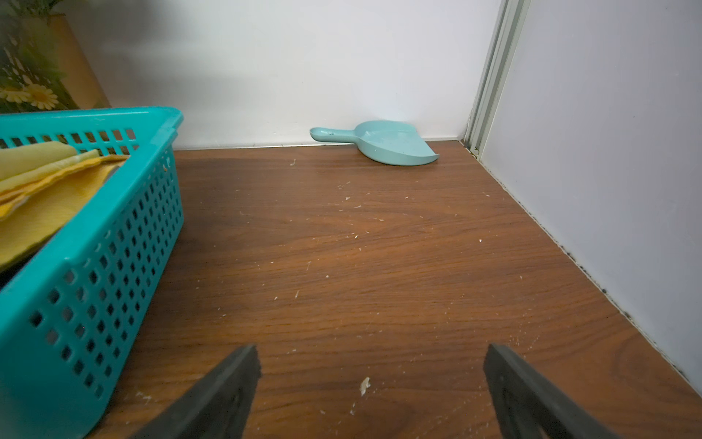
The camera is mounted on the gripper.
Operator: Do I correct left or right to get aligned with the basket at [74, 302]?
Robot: left
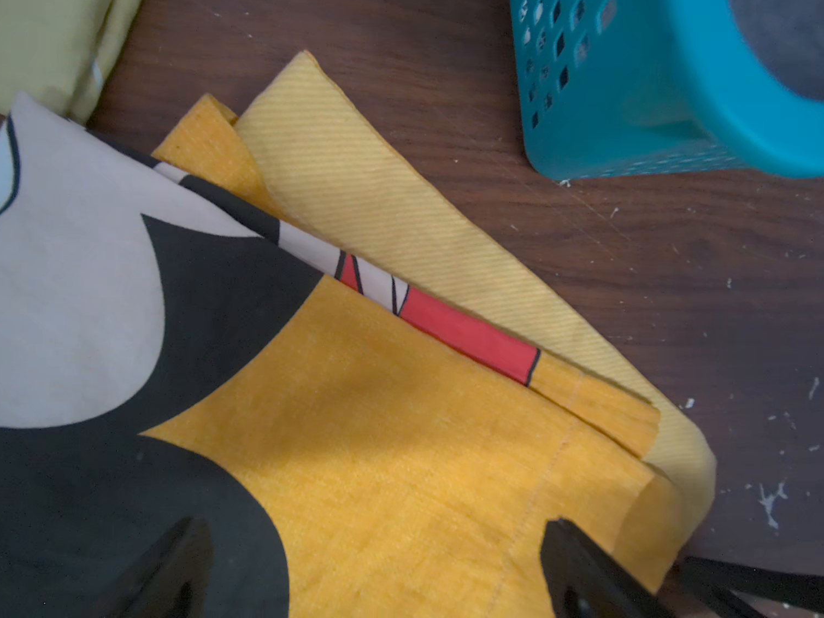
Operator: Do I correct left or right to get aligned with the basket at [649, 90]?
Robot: right
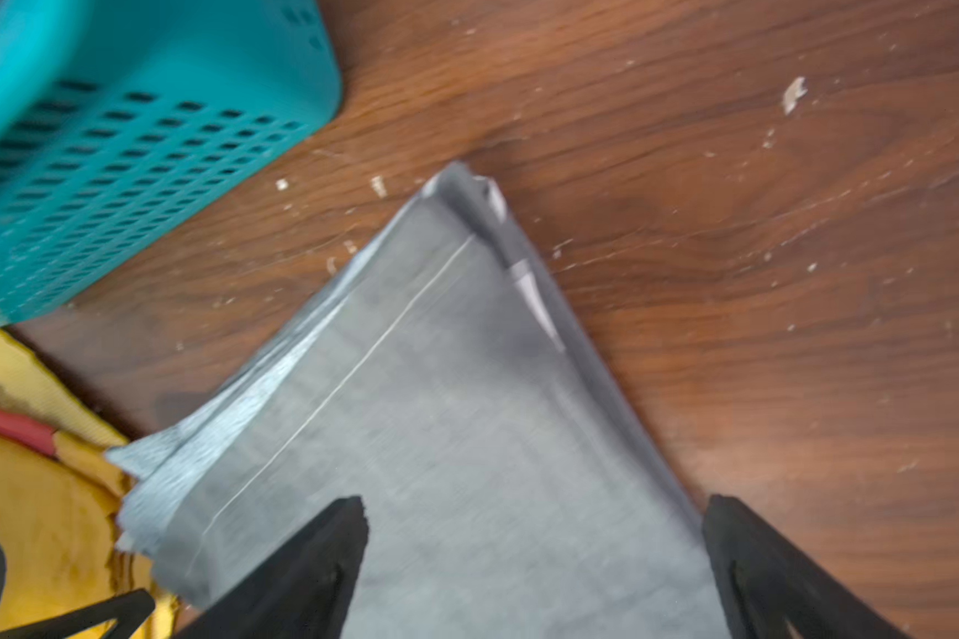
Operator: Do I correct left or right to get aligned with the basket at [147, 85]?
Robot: left
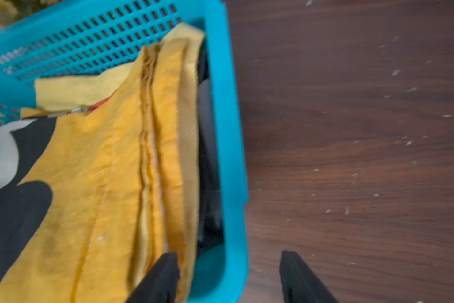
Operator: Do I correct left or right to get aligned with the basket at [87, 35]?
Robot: left
